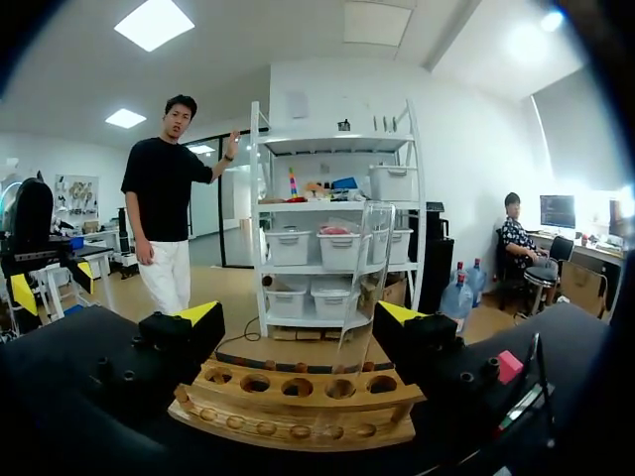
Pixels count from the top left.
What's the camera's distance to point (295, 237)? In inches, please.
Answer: 52.9
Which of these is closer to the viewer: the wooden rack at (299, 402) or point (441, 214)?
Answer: wooden rack at (299, 402)
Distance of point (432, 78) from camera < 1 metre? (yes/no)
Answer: no
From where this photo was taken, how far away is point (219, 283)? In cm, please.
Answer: 265.1
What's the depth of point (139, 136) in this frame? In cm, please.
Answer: 314.2
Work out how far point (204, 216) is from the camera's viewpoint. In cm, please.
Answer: 341.7
